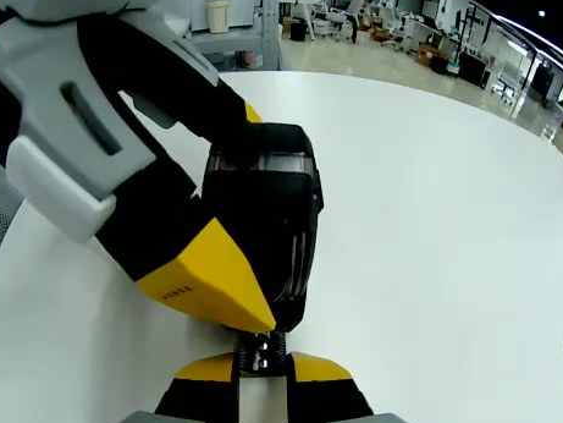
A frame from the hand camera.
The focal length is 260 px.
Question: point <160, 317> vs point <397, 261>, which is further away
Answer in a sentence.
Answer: Point <397, 261> is the farther one.

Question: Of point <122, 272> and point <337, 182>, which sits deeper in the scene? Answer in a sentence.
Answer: It's point <337, 182>.

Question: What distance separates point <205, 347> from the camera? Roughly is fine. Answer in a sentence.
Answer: The camera is 12 centimetres from point <205, 347>.

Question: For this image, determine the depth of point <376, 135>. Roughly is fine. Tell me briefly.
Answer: Somewhere near 26 centimetres.

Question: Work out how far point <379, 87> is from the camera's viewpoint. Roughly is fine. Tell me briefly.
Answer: About 36 centimetres.

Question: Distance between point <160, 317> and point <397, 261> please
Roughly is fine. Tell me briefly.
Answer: roughly 15 centimetres

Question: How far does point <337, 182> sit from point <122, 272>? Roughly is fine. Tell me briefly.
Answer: Close to 17 centimetres.

